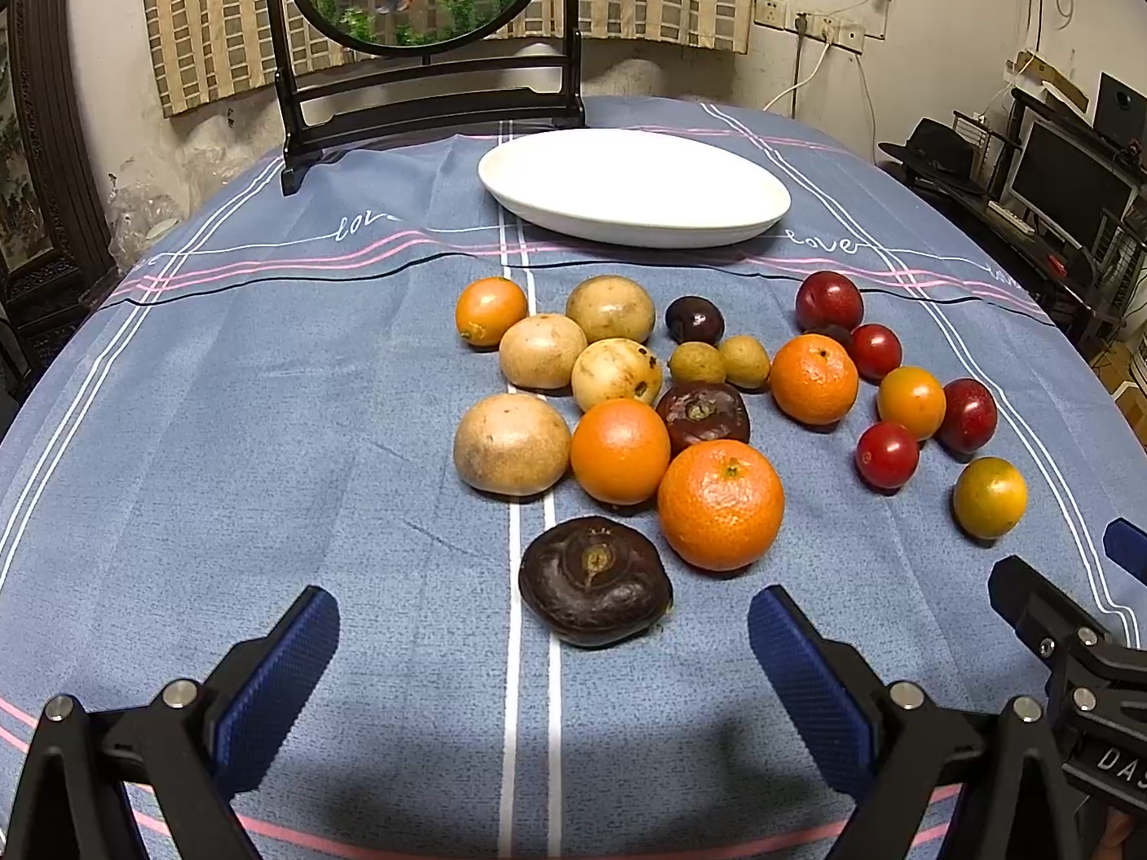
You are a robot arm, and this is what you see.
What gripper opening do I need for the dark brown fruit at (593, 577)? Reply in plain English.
Just about 4.4 cm.
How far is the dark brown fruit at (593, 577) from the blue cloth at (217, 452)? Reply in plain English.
That's roughly 19.0 cm.
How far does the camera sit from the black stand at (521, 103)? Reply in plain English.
Depth: 50.0 cm.
